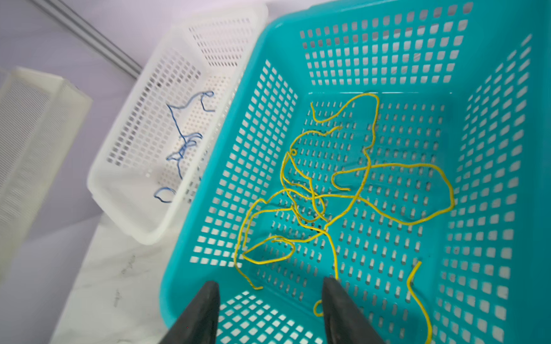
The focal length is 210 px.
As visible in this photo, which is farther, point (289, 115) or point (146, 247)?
point (146, 247)

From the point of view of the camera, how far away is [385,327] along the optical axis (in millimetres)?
210

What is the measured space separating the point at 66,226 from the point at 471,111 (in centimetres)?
76.3

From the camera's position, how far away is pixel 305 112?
32.9cm

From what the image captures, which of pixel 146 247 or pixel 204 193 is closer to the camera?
pixel 204 193

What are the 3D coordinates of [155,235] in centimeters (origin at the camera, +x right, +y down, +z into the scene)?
(-14.0, 6.9, 24.3)

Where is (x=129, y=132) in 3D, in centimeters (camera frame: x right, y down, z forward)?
(-28.4, -7.2, 40.2)

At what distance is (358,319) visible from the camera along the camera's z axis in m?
0.070

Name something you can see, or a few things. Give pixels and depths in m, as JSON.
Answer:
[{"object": "teal basket", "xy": [172, 297], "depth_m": 0.208}]

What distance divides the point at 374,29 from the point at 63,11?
0.635 m

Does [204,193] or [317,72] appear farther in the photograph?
[317,72]

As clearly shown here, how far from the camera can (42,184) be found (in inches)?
13.69

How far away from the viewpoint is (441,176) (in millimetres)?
224

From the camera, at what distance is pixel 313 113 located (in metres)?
0.308

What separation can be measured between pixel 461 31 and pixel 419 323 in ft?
0.843

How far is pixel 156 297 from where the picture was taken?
348 mm

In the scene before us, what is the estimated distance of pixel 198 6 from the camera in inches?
14.72

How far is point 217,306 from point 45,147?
441 millimetres
